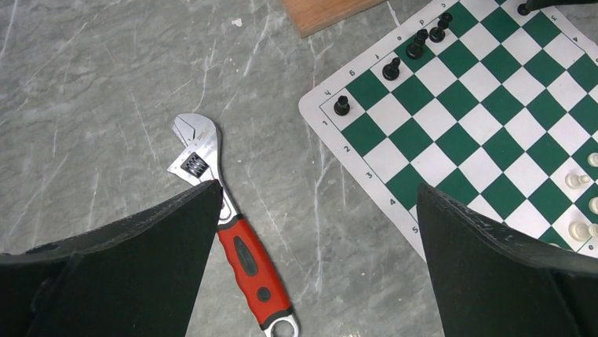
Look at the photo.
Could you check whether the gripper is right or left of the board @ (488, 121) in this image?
left
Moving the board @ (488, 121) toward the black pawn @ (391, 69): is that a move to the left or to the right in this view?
left
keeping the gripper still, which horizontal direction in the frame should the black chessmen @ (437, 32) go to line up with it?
left
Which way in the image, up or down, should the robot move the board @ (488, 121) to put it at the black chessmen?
up
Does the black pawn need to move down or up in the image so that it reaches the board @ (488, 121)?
down
